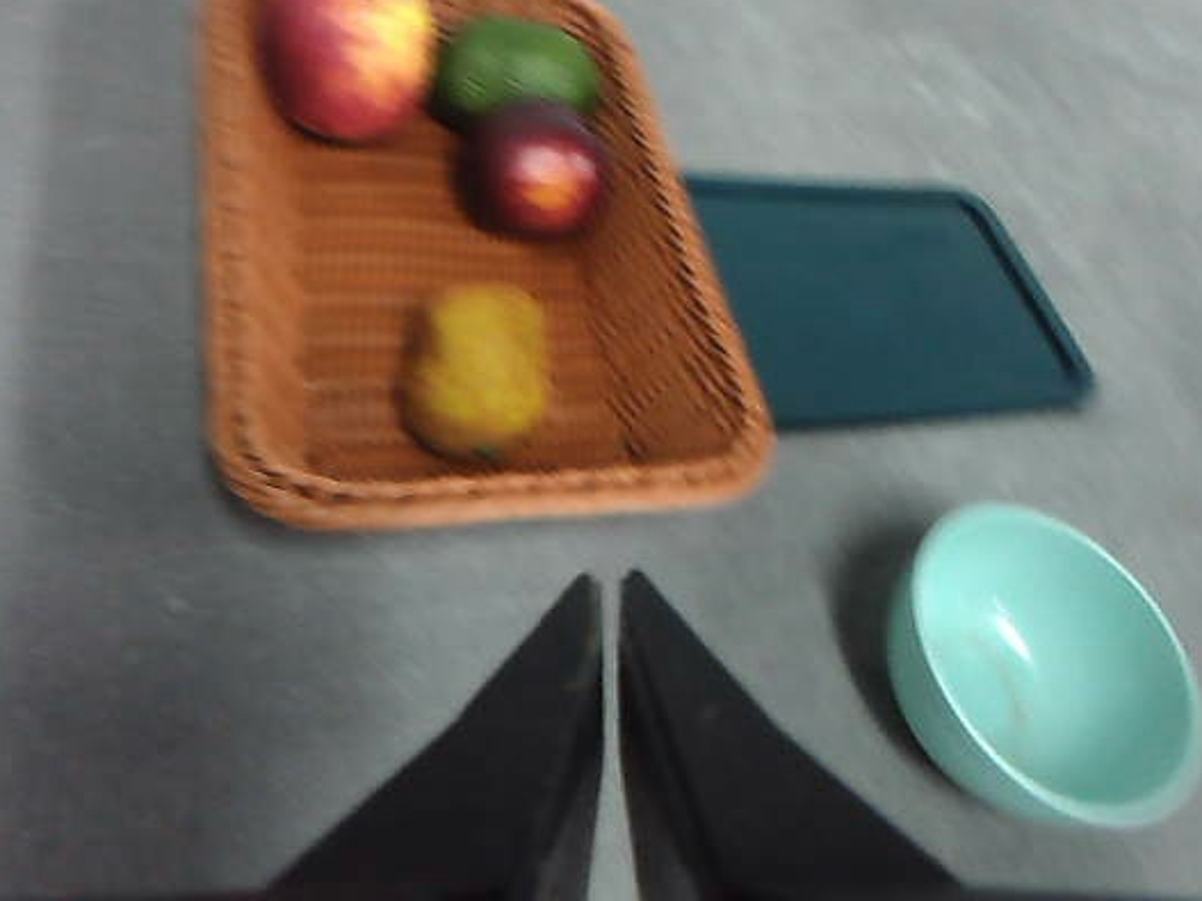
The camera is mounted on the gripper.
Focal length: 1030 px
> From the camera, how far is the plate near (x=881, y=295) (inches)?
22.0 inches.
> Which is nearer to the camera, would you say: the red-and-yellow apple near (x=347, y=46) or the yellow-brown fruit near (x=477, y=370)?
The yellow-brown fruit.
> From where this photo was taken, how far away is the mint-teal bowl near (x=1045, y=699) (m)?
0.434 metres.
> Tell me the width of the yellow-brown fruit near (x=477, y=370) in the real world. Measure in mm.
51 millimetres.
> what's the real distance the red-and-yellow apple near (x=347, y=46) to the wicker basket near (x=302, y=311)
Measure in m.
0.113 metres.
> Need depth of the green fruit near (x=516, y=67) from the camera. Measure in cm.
47.3 centimetres.
